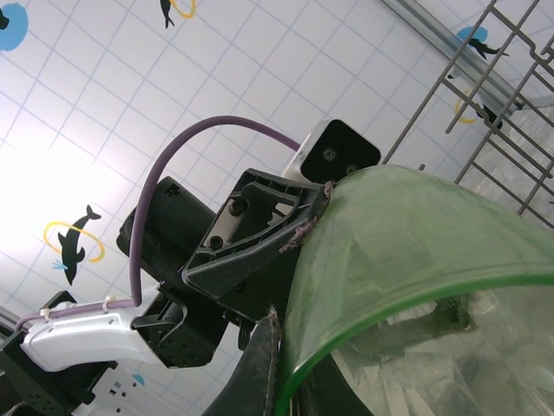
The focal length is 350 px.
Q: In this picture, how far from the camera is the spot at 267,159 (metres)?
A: approximately 0.727 m
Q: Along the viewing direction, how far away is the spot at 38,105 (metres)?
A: approximately 0.697 m
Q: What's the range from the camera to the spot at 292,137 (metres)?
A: approximately 0.718 m
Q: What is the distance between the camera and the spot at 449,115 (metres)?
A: approximately 0.712 m
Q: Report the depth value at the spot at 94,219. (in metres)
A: approximately 0.747 m
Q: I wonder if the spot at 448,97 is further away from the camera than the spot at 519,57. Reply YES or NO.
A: YES
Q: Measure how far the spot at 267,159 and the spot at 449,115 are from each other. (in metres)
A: approximately 0.391 m
